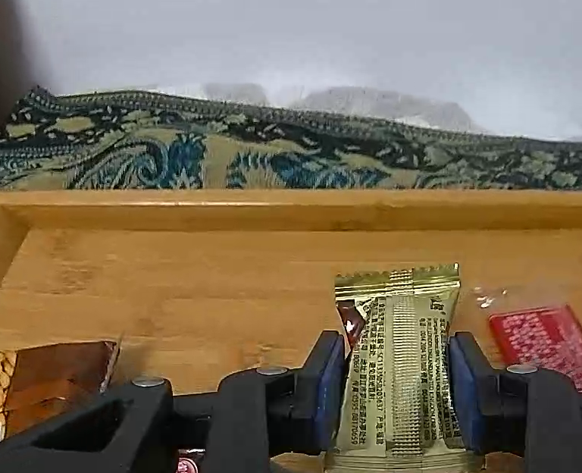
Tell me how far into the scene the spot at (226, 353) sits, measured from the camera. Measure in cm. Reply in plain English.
Looking through the camera, the spot at (226, 353) is about 21 centimeters away.

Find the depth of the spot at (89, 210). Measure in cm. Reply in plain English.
From the lens, the spot at (89, 210) is about 27 centimeters away.

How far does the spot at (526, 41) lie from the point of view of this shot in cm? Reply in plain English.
In camera coordinates, the spot at (526, 41) has a depth of 38 centimeters.

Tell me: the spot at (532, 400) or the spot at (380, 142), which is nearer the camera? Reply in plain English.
Between the spot at (532, 400) and the spot at (380, 142), the one closer to the camera is the spot at (532, 400).

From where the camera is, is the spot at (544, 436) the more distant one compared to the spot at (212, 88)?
No

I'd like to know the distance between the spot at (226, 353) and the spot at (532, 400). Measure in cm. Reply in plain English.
The vector from the spot at (226, 353) to the spot at (532, 400) has a length of 14 centimeters.

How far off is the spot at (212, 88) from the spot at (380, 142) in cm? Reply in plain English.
Measured point to point, the spot at (380, 142) and the spot at (212, 88) are 17 centimeters apart.

